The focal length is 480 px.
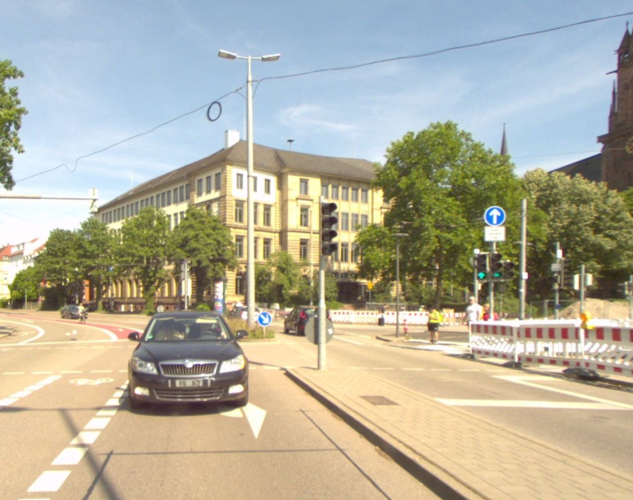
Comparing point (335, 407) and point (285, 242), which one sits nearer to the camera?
point (335, 407)

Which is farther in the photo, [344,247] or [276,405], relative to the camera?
[344,247]

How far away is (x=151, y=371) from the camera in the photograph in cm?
610

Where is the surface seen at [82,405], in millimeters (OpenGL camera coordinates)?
(-3880, -2557, -7164)

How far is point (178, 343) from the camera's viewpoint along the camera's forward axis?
8.17 metres

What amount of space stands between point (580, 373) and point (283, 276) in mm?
45958

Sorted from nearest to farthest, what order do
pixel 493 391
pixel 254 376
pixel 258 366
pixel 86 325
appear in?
pixel 493 391, pixel 254 376, pixel 258 366, pixel 86 325

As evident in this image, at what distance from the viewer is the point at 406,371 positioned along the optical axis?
41.0 feet

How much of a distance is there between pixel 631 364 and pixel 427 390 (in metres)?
9.05

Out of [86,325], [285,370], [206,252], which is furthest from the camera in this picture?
[206,252]

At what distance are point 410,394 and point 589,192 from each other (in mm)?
54529

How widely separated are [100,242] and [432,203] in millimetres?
48025

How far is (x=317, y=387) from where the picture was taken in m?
8.64

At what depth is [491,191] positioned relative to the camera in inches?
2029

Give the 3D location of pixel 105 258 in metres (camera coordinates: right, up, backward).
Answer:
(-32.67, -0.95, -69.73)

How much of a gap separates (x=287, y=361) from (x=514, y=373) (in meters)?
5.51

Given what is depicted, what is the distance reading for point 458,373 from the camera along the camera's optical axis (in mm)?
12627

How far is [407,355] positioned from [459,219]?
37.1 m

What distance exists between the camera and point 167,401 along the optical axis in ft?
18.9

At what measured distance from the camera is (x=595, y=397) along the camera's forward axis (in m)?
10.3

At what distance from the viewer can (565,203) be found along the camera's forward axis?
5775 cm

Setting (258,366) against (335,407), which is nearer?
(335,407)

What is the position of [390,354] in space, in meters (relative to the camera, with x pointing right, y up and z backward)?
(2.25, -3.51, -16.92)
